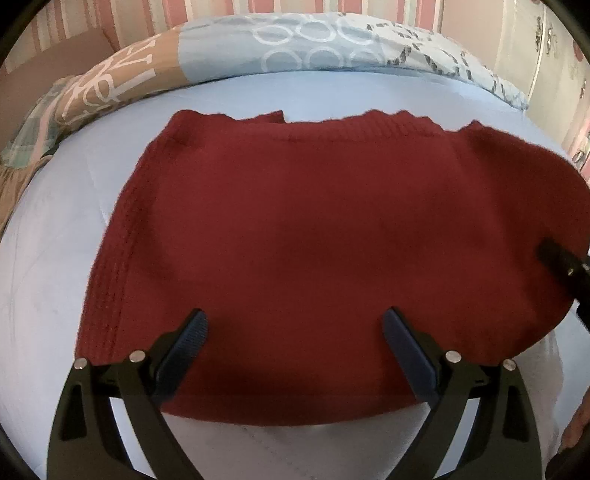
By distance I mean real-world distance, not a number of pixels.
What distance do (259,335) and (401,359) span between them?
0.07 metres

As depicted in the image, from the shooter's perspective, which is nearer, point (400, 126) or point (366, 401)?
point (366, 401)

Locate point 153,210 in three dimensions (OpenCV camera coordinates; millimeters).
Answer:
(-106, -23, 148)

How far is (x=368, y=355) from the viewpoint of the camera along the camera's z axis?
0.321ft

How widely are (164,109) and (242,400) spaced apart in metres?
0.50

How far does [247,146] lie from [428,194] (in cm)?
15.2

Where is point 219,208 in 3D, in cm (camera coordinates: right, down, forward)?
(-5.2, -2.2, 15.0)

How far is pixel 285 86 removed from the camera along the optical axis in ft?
1.19

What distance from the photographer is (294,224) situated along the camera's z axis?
0.455 feet

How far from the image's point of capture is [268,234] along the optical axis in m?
0.14

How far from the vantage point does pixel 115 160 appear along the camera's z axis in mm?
267

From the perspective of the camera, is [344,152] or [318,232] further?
[344,152]

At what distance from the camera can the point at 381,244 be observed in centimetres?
13.0

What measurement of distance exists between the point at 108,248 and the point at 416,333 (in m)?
0.19

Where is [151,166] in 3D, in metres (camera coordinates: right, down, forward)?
(-0.125, -0.065, 0.166)

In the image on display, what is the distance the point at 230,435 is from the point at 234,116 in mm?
357

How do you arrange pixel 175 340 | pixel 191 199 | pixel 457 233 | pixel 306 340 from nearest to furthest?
pixel 175 340
pixel 306 340
pixel 457 233
pixel 191 199

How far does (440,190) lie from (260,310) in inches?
5.82

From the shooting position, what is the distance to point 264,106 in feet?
1.01

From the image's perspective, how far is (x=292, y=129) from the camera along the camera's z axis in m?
0.20

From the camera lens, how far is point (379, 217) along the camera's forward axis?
13.7cm

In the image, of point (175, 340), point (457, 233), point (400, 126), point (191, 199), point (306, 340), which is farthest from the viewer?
point (400, 126)
